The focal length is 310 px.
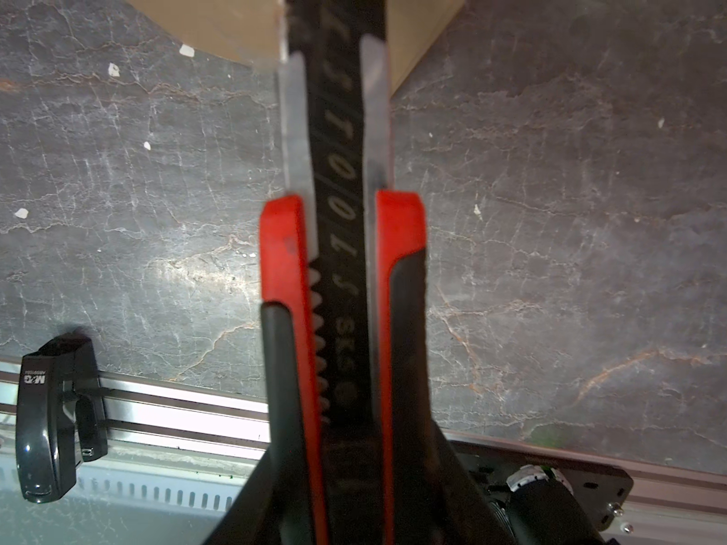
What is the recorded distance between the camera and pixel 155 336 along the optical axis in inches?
9.45

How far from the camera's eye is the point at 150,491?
283 millimetres

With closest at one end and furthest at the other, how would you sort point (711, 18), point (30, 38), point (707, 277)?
point (30, 38)
point (711, 18)
point (707, 277)

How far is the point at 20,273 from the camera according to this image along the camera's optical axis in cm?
21.7

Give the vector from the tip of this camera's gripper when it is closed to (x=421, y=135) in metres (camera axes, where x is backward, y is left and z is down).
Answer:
(-0.116, -0.044, -0.137)

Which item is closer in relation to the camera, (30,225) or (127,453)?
(30,225)

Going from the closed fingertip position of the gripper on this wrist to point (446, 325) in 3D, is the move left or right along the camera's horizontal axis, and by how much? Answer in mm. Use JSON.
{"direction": "right", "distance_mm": 73}

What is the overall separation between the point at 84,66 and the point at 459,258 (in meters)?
0.278

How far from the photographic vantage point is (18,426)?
0.206 m

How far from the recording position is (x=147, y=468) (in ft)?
0.900

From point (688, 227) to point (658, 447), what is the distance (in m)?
0.210

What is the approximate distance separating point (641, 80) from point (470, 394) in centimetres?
25.4

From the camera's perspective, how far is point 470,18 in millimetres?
193

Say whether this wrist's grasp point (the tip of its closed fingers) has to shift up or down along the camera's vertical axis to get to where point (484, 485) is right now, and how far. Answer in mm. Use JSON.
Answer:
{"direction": "down", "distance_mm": 127}

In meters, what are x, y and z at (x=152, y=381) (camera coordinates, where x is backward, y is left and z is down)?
(-0.252, 0.176, 0.084)

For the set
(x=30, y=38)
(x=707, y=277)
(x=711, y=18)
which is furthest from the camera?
(x=707, y=277)

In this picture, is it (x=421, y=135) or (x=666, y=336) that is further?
(x=666, y=336)

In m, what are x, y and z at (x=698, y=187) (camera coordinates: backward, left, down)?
(-0.239, -0.254, -0.061)

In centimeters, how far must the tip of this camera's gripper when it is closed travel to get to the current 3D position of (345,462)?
3.8

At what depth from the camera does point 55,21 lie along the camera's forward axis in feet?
0.574

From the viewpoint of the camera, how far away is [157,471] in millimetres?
276

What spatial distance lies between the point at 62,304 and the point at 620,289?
44.3 centimetres

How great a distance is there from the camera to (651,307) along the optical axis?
10.56 inches

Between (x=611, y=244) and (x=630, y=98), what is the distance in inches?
3.86

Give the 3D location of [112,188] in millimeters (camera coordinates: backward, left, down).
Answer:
(-205, 174, -55)

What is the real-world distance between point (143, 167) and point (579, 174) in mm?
310

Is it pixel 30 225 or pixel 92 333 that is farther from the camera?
pixel 92 333
